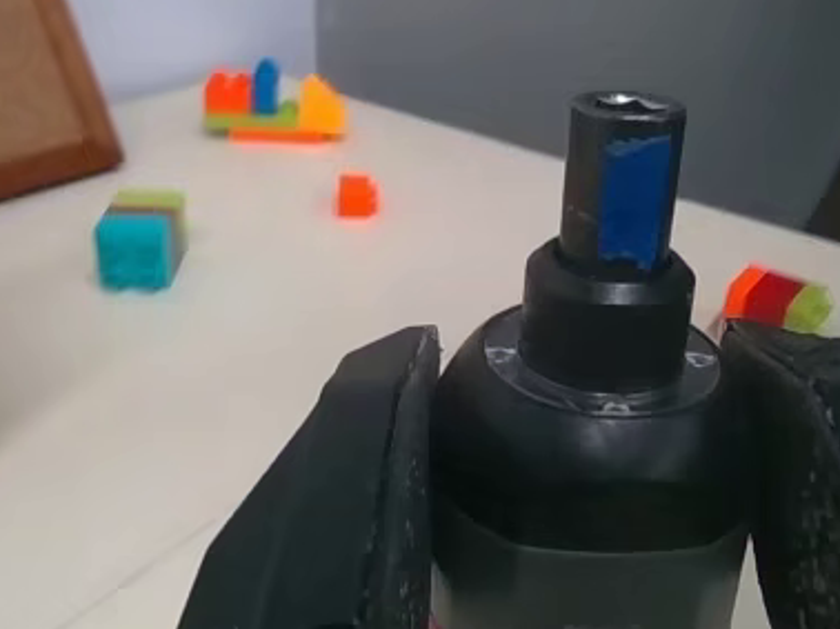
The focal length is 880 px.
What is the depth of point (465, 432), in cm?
8.4
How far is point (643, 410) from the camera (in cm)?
8.1
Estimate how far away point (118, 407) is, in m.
0.331
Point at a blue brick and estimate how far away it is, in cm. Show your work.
Position in the image: (136, 245)
Opposite edges: (96, 250), (176, 250)
Size in pixels = 176 − 96 = 80 px
True size ≈ 3.5 cm
Depth = focal length × true size ÷ size in pixels = 880 × 3.5 ÷ 80 = 38.5 cm
